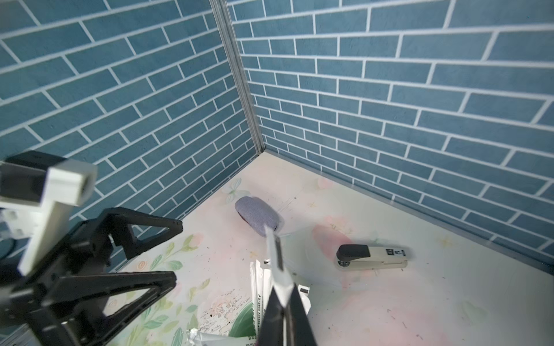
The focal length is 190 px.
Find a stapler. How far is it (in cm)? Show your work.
Pixel: (356, 256)
Edge pixels: (336, 257), (406, 257)
Apparent size = 406 - 336 = 70 px
True size: about 15.1 cm
Distance = focal length * true size / apparent size = 190 * 15.1 / 70 = 41.0 cm
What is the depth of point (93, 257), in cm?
17.8
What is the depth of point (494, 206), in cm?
39.4
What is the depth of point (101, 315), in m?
0.167
